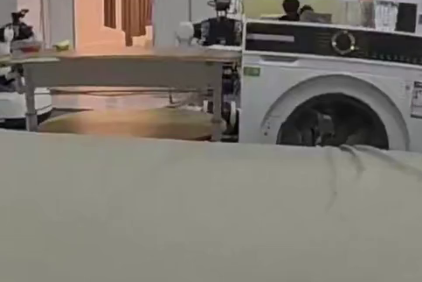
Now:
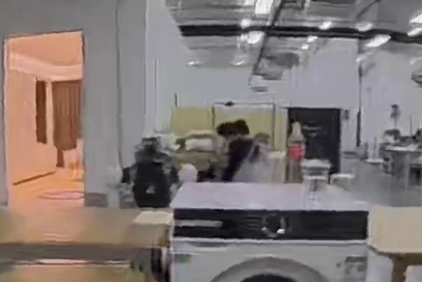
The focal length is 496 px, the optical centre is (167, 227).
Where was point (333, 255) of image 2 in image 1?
[401, 78]
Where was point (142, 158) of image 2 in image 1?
[214, 14]
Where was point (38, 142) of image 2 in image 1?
[107, 26]
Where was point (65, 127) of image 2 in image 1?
[134, 13]
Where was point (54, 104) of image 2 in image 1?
out of view
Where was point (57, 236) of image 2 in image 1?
[129, 56]
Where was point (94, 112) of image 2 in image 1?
out of view
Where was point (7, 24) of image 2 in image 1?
out of view
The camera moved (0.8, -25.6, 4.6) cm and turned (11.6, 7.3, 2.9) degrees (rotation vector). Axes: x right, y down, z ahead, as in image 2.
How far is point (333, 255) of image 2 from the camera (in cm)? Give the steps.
In image 1: (401, 78)
Lens distortion: too large to triangulate
Depth ≈ 138.2 cm
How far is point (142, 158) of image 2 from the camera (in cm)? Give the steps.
In image 1: (214, 14)
Lens distortion: too large to triangulate
Depth ≈ 289.3 cm
